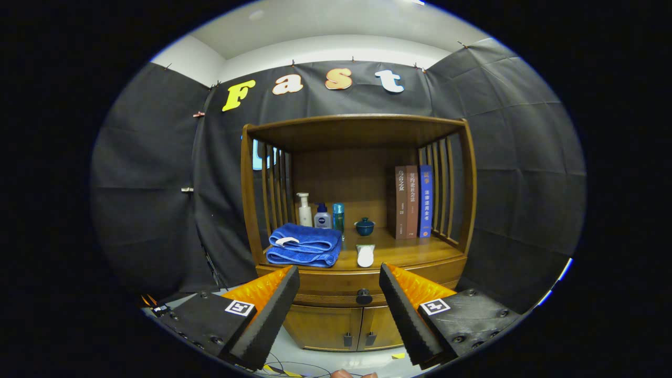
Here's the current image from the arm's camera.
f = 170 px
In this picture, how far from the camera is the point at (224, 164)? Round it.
About 99 cm.

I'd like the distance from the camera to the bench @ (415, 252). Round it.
Its depth is about 41 cm.

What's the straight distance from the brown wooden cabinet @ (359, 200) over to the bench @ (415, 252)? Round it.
My estimate is 34 cm.

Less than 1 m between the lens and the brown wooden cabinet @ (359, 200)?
Yes.

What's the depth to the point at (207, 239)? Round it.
Around 95 cm.

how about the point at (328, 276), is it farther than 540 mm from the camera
No.

